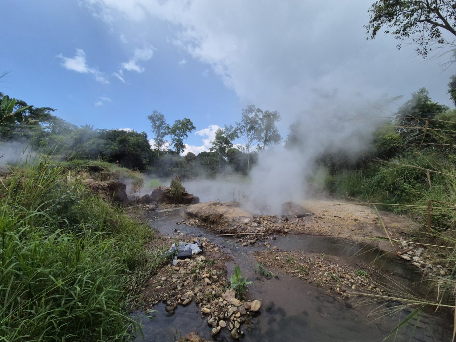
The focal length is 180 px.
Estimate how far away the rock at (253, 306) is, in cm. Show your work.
Edges: (246, 303), (261, 303)
Actual span ≈ 19.4 cm
Span in the image = 261 − 246 = 15 px
Depth = focal length × actual span ÷ span in the image = 180 × 19.4 ÷ 15 = 232.8 cm
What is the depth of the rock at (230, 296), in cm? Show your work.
Edges: (228, 288), (228, 302)
Actual span ≈ 19.2 cm
Span in the image = 302 − 288 = 14 px
Depth = focal length × actual span ÷ span in the image = 180 × 19.2 ÷ 14 = 246.9 cm
